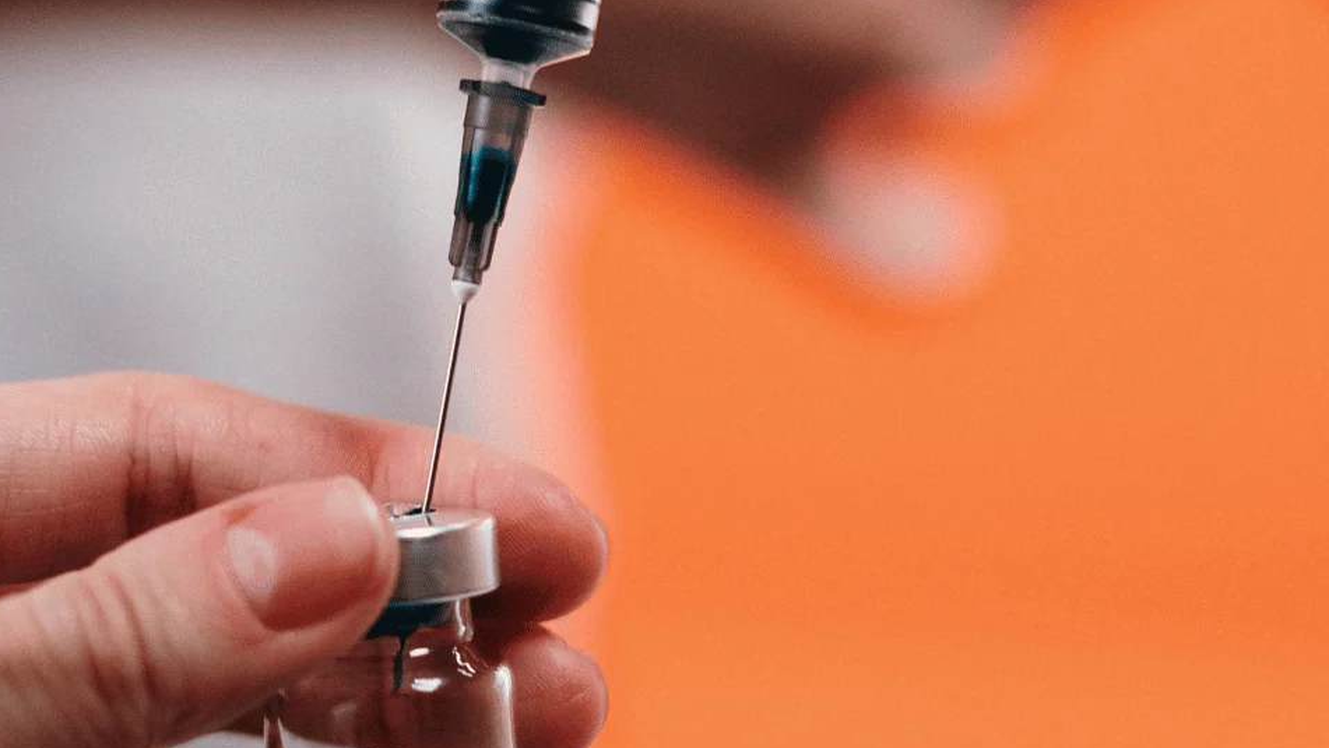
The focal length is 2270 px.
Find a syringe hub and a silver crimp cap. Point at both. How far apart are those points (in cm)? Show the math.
Syringe hub: pixel (488, 169), depth ≈ 20.4 cm
Silver crimp cap: pixel (443, 555), depth ≈ 19.6 cm
Offset across the image ≈ 3.5 cm
Depth offset = 20.4 - 19.6 = 0.8 cm
Straight-line distance = √(offset across the image² + depth offset²) = √(3.5² + 0.8²) = 3.6 cm
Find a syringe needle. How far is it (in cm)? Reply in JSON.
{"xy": [446, 397], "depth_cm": 21.5}
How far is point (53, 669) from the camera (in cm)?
18.2
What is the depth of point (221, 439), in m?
0.247
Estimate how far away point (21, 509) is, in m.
0.243
